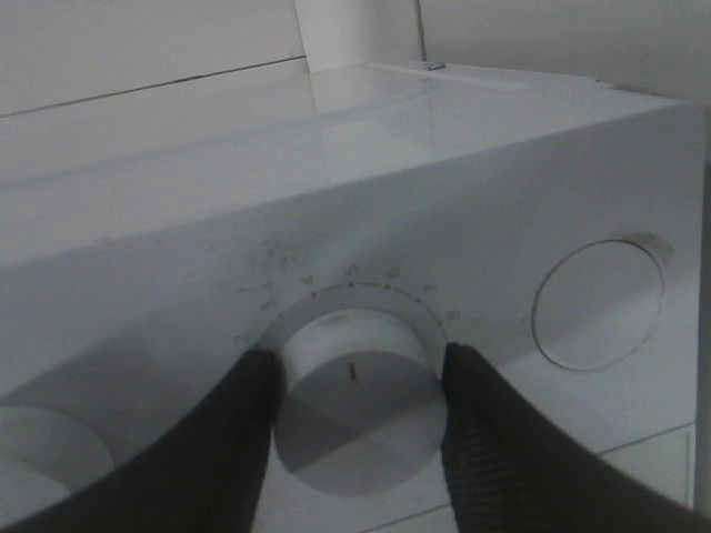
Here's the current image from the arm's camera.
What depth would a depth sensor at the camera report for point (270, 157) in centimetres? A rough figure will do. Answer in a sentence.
The estimated depth of point (270, 157) from the camera is 16 centimeters.
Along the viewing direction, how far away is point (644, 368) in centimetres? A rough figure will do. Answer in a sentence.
In this image, the depth of point (644, 368) is roughly 15 centimeters.
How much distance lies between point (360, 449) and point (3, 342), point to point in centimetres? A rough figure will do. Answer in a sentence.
The actual distance between point (360, 449) and point (3, 342) is close to 8 centimeters.
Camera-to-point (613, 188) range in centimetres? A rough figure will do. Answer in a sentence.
The camera is separated from point (613, 188) by 13 centimeters.
